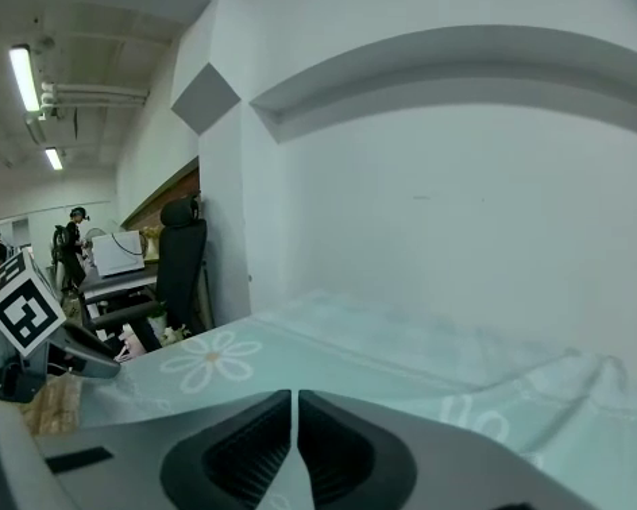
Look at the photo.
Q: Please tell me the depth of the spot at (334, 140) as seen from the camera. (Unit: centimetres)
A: Depth: 72.1 centimetres.
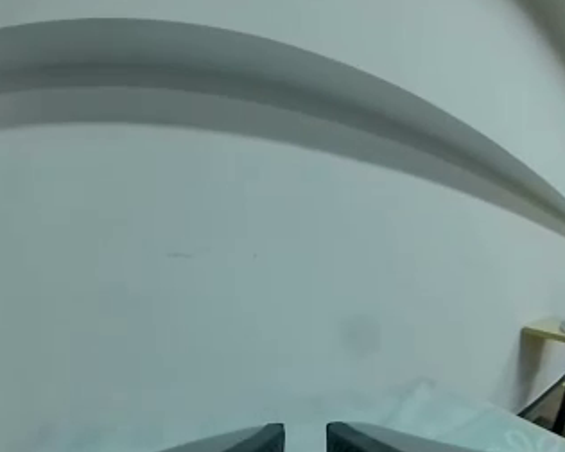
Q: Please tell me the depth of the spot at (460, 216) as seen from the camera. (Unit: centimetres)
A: Depth: 90.4 centimetres.
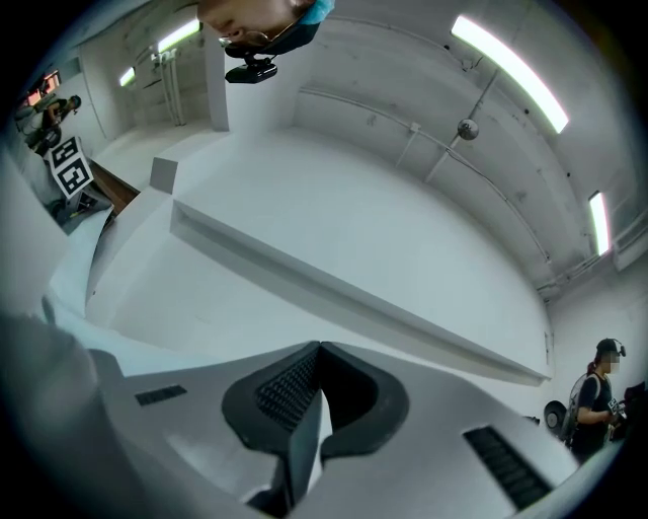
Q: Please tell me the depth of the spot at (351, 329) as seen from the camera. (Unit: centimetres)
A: Depth: 69.7 centimetres.
